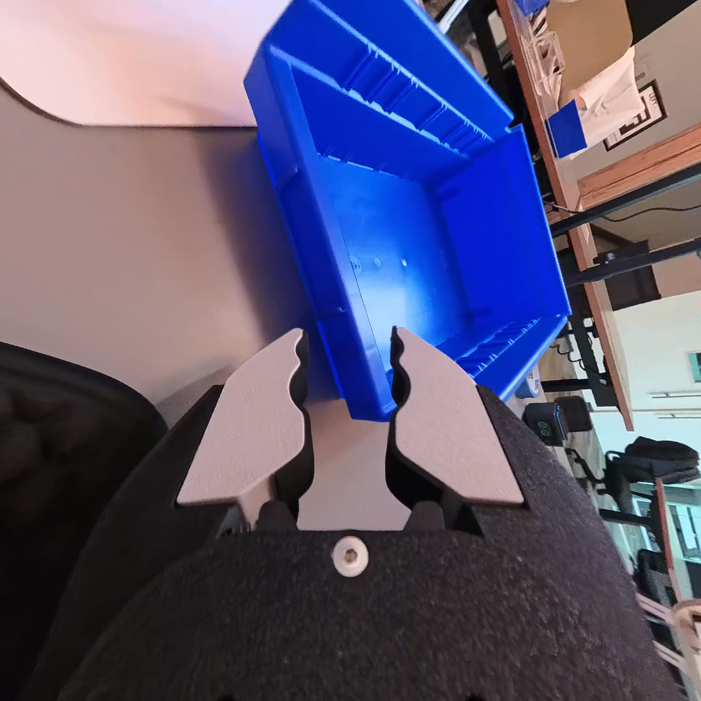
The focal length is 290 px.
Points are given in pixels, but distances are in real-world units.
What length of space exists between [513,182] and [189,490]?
40.0 centimetres

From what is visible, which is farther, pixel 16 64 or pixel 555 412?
pixel 555 412

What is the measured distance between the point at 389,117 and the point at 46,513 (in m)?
0.29

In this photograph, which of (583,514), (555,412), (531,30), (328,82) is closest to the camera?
(583,514)

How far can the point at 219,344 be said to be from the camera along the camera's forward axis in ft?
0.52

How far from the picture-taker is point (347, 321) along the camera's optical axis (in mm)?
154

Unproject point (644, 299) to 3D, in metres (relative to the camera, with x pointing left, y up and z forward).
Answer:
(-2.156, 0.371, 2.158)

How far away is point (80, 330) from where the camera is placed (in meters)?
0.12

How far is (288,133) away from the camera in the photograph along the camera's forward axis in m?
0.14

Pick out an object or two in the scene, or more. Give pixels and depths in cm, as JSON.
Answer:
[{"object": "desk", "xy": [125, 235], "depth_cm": 13.6}]

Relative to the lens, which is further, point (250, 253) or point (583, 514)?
point (250, 253)

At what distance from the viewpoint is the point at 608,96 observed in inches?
69.34

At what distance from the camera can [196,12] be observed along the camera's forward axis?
18.0 cm

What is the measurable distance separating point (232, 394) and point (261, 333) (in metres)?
0.09

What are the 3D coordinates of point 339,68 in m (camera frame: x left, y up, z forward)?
(0.006, 0.162, 0.169)

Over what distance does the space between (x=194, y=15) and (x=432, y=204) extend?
0.27 metres

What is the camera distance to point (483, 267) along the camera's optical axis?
0.37 m

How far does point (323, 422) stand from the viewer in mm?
195
